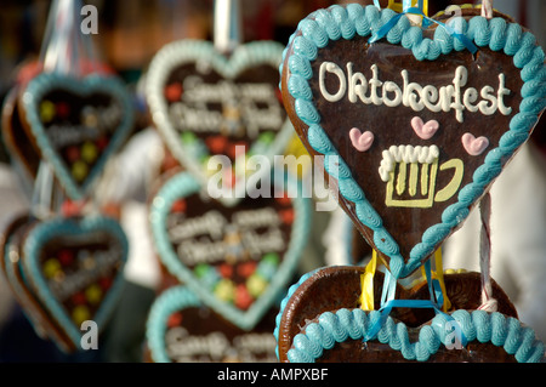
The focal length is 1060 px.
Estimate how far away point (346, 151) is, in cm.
63.1
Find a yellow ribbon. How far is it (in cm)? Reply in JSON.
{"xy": [439, 278], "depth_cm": 66.4}
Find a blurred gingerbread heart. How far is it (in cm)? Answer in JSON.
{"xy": [229, 246], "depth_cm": 108.2}
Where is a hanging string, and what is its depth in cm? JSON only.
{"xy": [485, 255], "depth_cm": 66.5}
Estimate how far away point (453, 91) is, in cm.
63.3
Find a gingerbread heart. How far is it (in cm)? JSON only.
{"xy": [220, 109], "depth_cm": 105.3}
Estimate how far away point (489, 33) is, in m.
0.626
